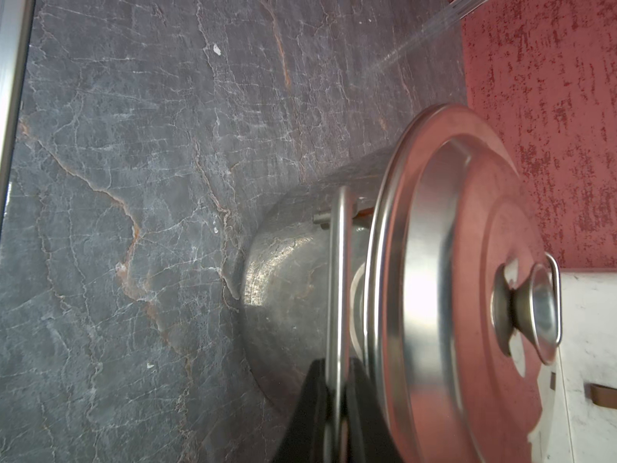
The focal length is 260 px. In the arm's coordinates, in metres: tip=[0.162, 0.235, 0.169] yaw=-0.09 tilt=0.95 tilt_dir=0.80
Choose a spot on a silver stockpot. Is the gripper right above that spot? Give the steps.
Silver stockpot: pixel (444, 285)
Going straight down, the gripper lands at: (207, 326)
Error right in the picture ≈ 0.040 m
Error up in the picture ≈ 0.031 m
Picture right, in the arm's axes = (cos(yaw), sin(yaw)) = (cos(-0.09), sin(-0.09)) = (0.996, -0.090)
Picture up, in the arm's axes = (-sin(yaw), cos(yaw)) = (0.090, 0.996)
Move = error right × picture right + error up × picture up = 0.040 × (0.996, -0.090) + 0.031 × (0.090, 0.996) = (0.043, 0.027) m
Goal = tip + move = (0.162, 0.235) + (0.043, 0.027) = (0.205, 0.262) m
Distance to move = √(0.043² + 0.027²) = 0.051 m
Lined up (within 0.02 m)? 0.051 ≥ 0.02, so no
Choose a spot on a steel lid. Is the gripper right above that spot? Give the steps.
Steel lid: pixel (454, 243)
Going straight down, the gripper lands at: (207, 326)
Error right in the picture ≈ 0.048 m
Error up in the picture ≈ 0.048 m
Picture right, in the arm's axes = (cos(yaw), sin(yaw)) = (cos(-0.09), sin(-0.09)) = (0.996, -0.090)
Picture up, in the arm's axes = (-sin(yaw), cos(yaw)) = (0.090, 0.996)
Move = error right × picture right + error up × picture up = 0.048 × (0.996, -0.090) + 0.048 × (0.090, 0.996) = (0.052, 0.043) m
Goal = tip + move = (0.162, 0.235) + (0.052, 0.043) = (0.214, 0.278) m
Distance to move = √(0.052² + 0.043²) = 0.067 m
Lined up (within 0.02 m)? 0.067 ≥ 0.02, so no
